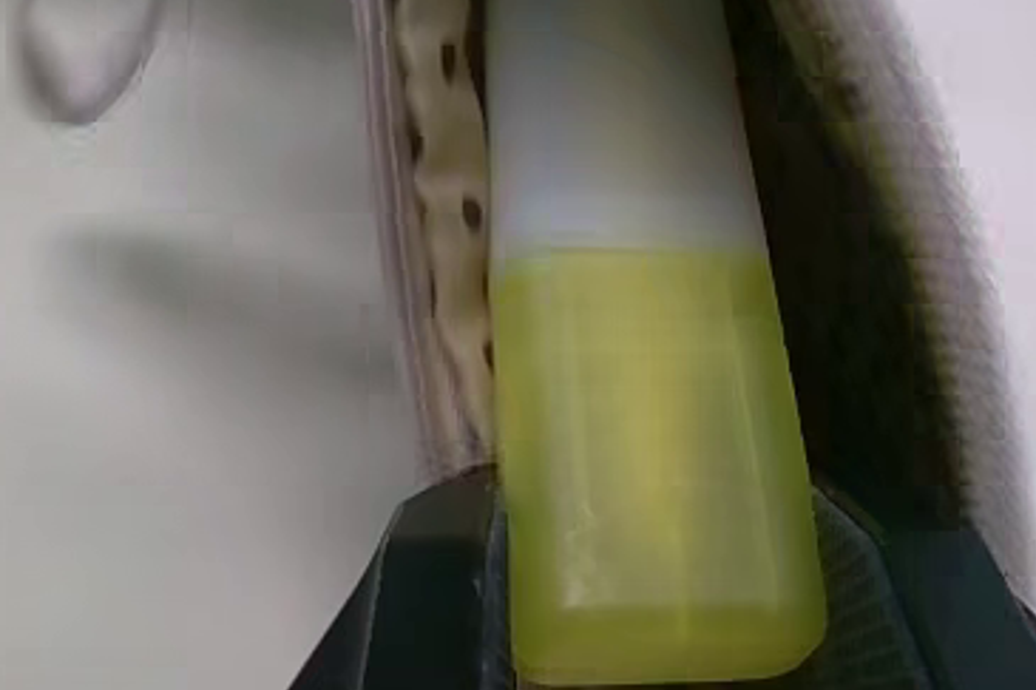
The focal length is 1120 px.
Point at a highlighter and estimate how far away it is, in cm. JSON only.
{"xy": [642, 367], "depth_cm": 9.1}
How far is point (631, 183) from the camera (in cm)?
9.8
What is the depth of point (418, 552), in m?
0.08
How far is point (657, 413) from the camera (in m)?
0.09
